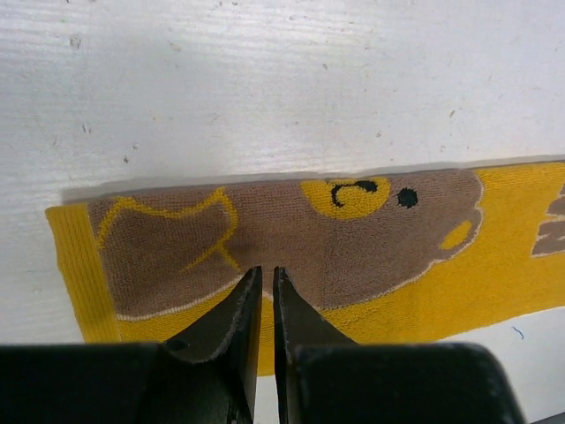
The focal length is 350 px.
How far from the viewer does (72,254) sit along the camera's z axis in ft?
0.46

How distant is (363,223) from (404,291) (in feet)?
0.20

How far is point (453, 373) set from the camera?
0.03m

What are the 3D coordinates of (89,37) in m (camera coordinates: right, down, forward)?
(-0.072, -0.064, 0.123)

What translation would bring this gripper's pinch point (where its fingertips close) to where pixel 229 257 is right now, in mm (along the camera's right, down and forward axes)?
(-20, -4, 19)

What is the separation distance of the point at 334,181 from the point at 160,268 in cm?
9.1

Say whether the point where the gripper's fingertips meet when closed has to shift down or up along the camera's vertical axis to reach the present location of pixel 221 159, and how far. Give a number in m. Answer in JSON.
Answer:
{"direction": "up", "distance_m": 0.049}

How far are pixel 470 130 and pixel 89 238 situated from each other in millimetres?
197

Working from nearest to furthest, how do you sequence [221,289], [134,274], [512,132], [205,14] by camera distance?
1. [205,14]
2. [134,274]
3. [221,289]
4. [512,132]

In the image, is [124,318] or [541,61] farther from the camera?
[541,61]

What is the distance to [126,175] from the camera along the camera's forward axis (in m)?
0.14

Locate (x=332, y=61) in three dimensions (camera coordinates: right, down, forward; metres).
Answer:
(0.020, -0.068, 0.152)

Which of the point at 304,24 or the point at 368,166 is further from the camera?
the point at 368,166

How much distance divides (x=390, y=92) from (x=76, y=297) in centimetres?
17.1

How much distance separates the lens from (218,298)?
175mm

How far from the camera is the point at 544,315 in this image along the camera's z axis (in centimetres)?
28.2

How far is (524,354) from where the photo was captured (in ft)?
0.97

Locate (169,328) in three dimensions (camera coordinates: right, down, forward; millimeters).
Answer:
(-59, 56, 171)

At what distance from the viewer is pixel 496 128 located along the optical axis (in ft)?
0.63

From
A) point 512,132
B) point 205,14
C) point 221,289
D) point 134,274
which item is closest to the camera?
point 205,14

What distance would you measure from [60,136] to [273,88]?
0.09 metres

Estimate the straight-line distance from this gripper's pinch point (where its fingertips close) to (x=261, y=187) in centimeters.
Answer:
3.9

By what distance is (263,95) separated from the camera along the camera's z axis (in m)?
0.15

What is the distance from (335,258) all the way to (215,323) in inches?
4.15

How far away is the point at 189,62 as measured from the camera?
136 millimetres

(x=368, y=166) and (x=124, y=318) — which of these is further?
(x=368, y=166)

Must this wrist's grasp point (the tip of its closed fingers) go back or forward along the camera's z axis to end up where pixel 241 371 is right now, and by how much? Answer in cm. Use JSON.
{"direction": "back", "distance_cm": 7.4}
